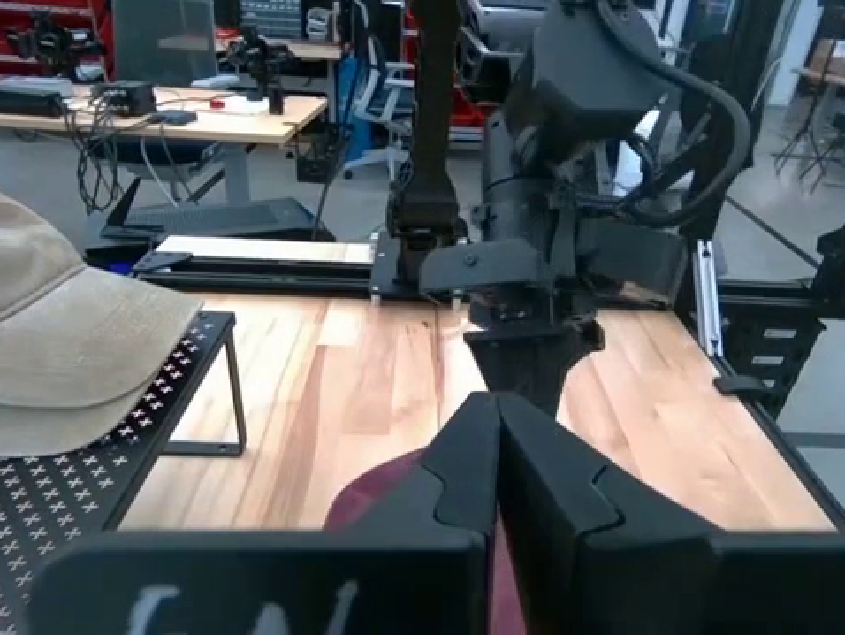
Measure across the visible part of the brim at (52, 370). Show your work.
Physical size: about 6.1 cm
Edge pixels: (23, 309), (71, 408)
Size in the image = sqrt((71 - 23)^2 + (408 - 309)^2) = 110 px
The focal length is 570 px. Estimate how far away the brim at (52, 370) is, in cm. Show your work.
Distance from the camera = focal length * physical size / size in the image = 570 * 6.1 / 110 = 31.6 cm
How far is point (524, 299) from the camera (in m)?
0.29
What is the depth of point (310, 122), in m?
2.24
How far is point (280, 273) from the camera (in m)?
0.80
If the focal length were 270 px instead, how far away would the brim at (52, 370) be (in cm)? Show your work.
Distance from the camera = focal length * physical size / size in the image = 270 * 6.1 / 110 = 15.0 cm
